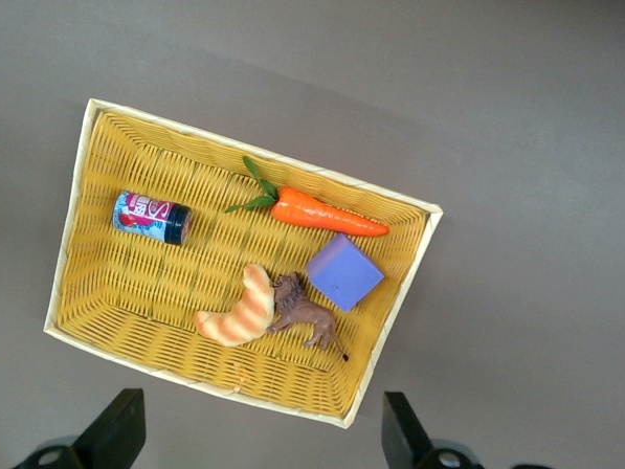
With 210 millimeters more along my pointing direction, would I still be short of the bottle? yes
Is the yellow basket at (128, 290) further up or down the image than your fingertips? up
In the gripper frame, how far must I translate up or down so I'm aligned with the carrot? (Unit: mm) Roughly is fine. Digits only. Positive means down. -75
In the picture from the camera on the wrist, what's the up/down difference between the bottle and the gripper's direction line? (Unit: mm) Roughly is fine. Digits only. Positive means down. -62
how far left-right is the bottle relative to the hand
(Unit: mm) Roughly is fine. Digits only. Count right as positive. -133
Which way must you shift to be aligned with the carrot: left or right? right
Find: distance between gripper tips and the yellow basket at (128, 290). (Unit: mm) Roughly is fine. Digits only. 413
